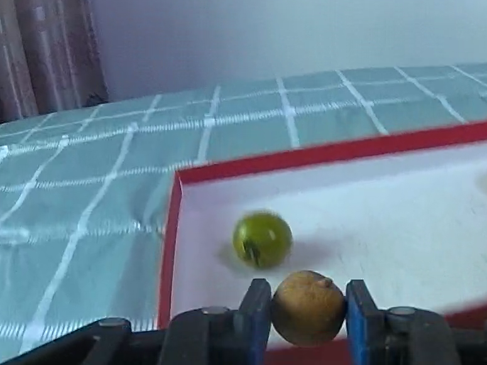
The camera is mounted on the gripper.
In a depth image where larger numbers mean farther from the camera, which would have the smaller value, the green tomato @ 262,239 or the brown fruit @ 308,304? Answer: the brown fruit
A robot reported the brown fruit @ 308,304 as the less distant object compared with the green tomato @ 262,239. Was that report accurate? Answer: yes
